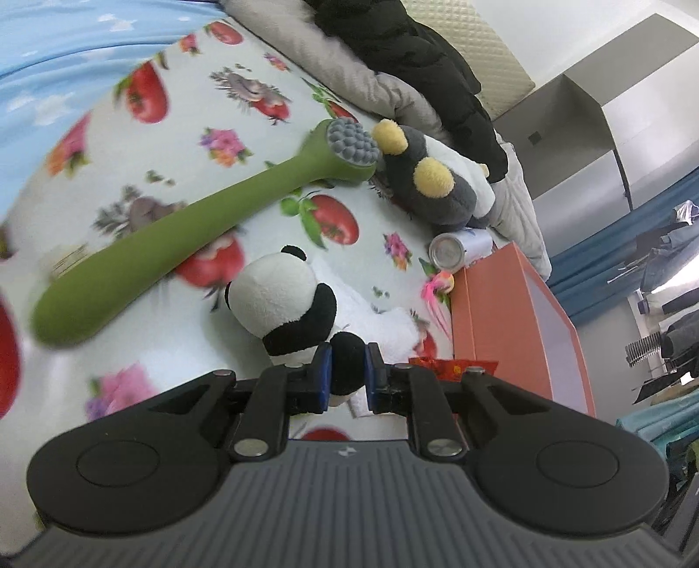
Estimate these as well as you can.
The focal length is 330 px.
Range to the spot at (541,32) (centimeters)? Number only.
135
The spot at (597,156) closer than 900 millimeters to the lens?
Nope
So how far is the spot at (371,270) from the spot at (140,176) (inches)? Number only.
10
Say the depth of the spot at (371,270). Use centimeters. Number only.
37
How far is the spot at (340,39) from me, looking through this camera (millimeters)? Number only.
559
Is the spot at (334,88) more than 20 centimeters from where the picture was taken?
Yep
